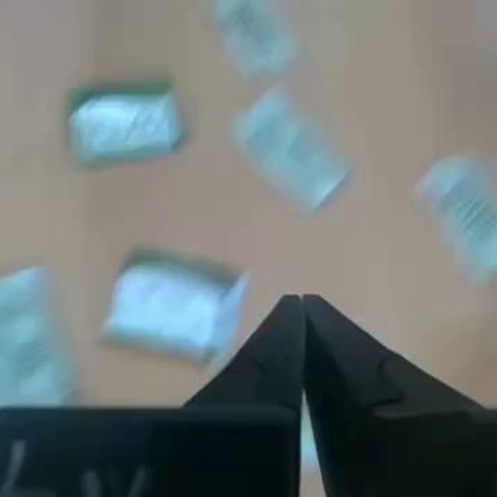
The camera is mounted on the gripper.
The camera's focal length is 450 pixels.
Q1. How far should the jaws open to grab the dark green Truvia packet at pixel (124, 122)? In centimetres, please. Leave out the unit.
A1. 5.1

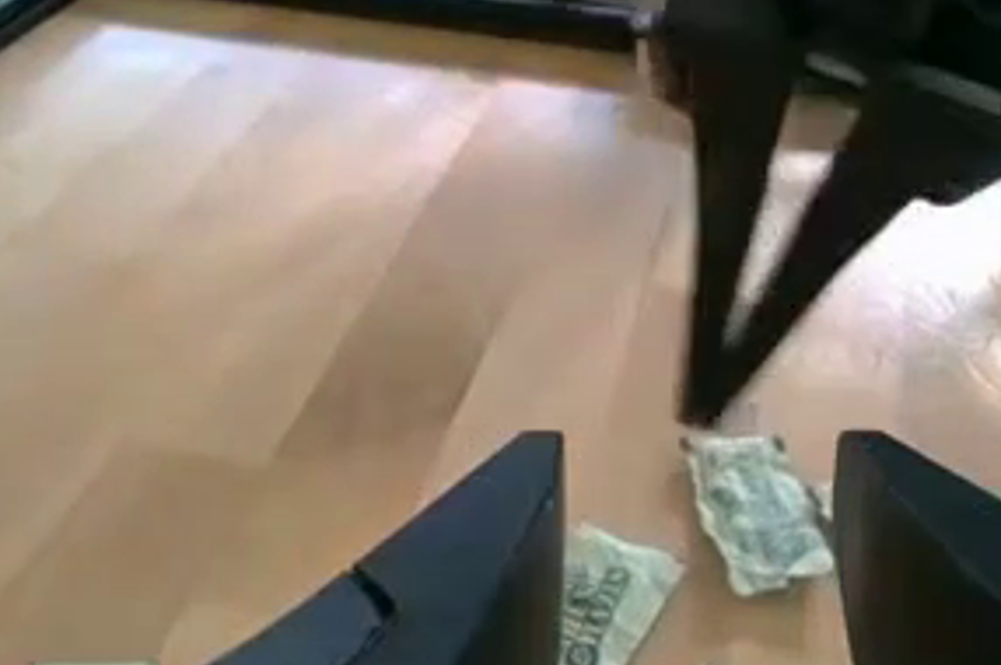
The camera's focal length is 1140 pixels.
Q2. How far should the jaws open to grab the green-and-white packet at pixel (750, 498)? In centimetres, please. Leave out the unit.
A2. 3.4

